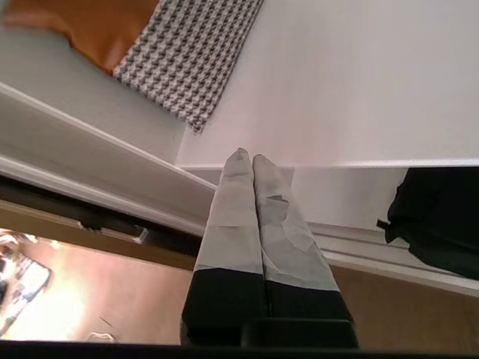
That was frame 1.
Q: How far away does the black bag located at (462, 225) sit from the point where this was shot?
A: 651 mm.
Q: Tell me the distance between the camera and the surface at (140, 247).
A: 824 mm.
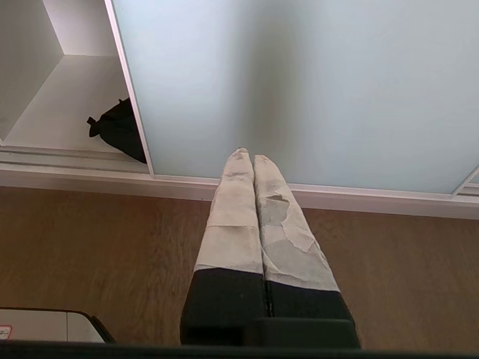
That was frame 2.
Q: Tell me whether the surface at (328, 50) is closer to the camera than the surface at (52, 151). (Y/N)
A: Y.
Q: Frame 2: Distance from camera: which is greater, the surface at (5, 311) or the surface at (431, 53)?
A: The surface at (431, 53).
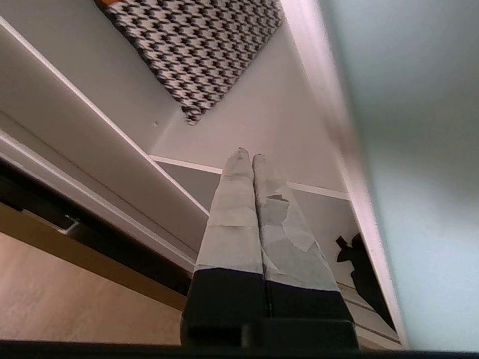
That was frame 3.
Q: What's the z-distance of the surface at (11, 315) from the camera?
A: 1270 mm.
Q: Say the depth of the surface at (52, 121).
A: 453 mm.
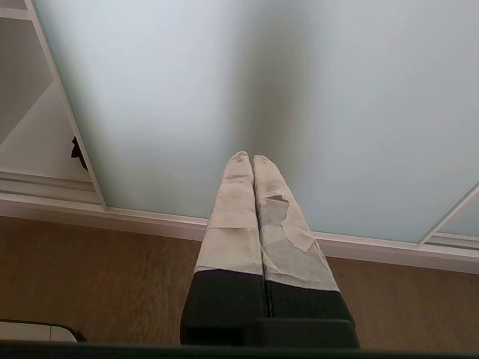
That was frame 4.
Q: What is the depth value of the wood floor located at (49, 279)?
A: 750 mm.
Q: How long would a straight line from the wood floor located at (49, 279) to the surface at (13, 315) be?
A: 101 mm.
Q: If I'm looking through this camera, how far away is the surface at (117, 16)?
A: 464 mm.
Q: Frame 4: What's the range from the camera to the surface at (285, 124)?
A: 593 mm.
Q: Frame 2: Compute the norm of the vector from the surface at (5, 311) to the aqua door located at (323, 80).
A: 683 mm.
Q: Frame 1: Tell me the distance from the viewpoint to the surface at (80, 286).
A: 1955 mm.
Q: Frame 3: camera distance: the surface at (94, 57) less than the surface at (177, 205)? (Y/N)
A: Y.
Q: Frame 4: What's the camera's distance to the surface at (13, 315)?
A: 686 mm.
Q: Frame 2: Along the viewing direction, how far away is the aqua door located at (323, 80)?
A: 634 mm.
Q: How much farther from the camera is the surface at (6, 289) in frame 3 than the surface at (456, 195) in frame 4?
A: 654 mm.
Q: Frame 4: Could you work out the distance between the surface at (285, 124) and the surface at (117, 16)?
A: 326 mm.
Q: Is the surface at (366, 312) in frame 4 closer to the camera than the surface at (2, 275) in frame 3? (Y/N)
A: Y.
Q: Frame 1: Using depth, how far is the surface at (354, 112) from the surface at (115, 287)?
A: 1656 mm.
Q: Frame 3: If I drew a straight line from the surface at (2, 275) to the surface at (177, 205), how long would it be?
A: 1286 mm.
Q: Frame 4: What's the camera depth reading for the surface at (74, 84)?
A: 549 mm.
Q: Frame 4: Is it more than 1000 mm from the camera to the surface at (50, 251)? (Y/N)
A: N.
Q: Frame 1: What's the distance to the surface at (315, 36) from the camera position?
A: 587 mm.
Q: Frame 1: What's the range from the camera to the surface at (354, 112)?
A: 473 mm.
